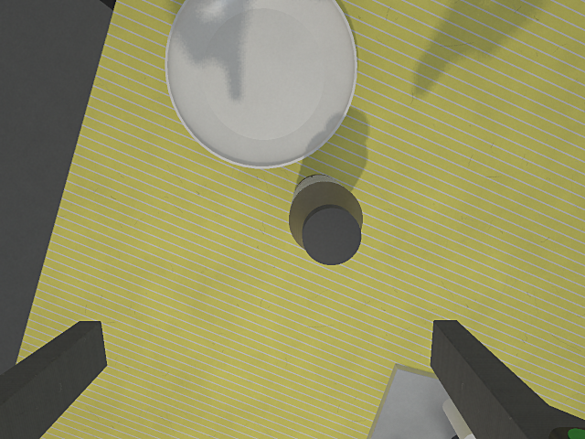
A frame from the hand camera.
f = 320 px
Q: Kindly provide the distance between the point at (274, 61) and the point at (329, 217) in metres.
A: 0.181 meters
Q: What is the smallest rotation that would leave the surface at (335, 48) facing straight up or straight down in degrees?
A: 27°
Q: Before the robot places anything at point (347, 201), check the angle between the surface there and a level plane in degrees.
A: 70°
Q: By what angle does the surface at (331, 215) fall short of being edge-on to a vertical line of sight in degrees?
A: 90°
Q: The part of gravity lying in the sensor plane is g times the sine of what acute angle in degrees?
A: 11°
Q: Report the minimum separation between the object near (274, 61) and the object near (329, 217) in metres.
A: 0.016 meters
